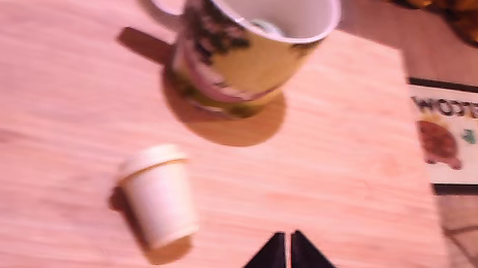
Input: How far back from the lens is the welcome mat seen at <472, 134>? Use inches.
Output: 64.2 in
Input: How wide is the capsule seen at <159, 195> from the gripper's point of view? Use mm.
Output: 30 mm
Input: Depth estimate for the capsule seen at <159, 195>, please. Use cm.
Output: 21.4 cm
